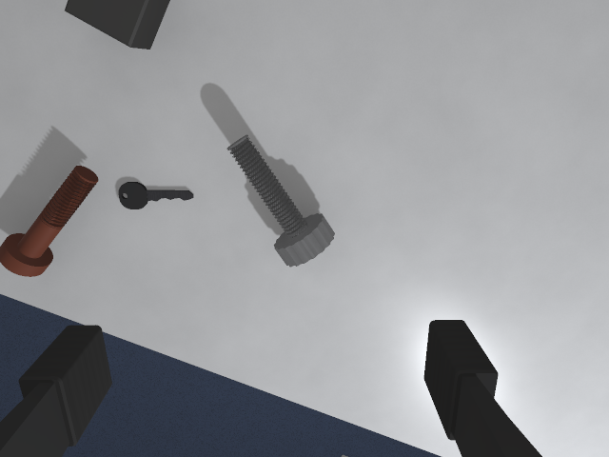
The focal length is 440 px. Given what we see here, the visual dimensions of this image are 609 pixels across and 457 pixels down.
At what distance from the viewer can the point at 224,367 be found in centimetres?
34.5

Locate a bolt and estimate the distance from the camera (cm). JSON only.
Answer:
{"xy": [298, 230], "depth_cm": 27.8}

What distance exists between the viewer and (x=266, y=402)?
152.3 centimetres

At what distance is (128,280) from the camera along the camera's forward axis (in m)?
0.317

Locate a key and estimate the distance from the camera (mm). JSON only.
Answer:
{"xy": [145, 195], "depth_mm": 292}

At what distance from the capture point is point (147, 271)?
0.315m

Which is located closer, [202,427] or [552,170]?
[552,170]

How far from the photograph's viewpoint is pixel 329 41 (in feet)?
0.865

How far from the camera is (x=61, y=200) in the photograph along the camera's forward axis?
27.3cm

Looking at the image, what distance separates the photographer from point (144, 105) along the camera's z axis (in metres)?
0.275

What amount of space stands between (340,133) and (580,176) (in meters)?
0.165

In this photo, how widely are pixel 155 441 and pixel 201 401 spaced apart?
0.823 feet

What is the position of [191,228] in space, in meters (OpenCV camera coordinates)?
(-0.078, 0.000, 0.304)

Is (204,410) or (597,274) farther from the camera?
(204,410)

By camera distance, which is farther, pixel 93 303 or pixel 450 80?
pixel 93 303

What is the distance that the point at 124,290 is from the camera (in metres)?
0.320

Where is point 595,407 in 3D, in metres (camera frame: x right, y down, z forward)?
(0.241, 0.148, 0.364)

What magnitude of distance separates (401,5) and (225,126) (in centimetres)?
12.8

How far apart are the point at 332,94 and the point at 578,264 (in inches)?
8.49
